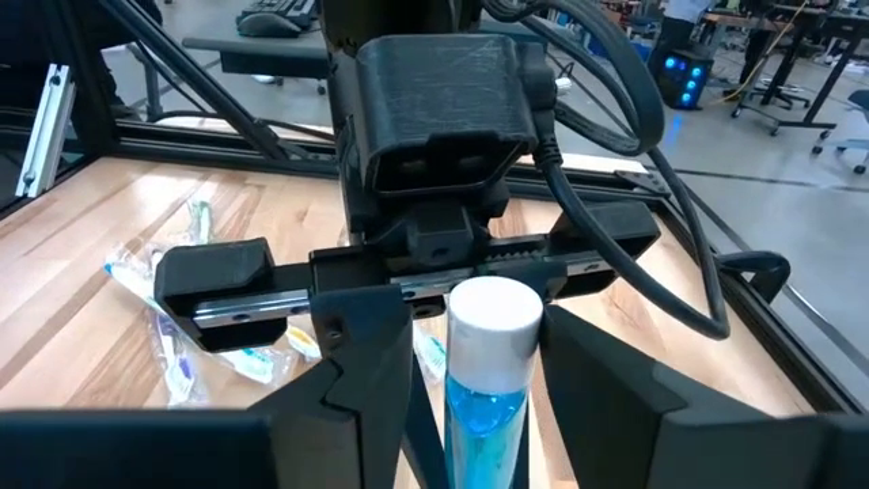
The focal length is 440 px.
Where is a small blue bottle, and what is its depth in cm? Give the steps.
Location: (496, 306)
Opposite edges: (446, 381), (527, 384)
Apparent span = √((527 − 446)² + (384 − 381)²) = 81 px
Real span ≈ 2.0 cm
Depth = focal length × real span ÷ apparent span = 440 × 2.0 ÷ 81 = 10.9 cm
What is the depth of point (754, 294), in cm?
43.2
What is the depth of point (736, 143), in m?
3.540
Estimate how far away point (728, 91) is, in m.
4.366
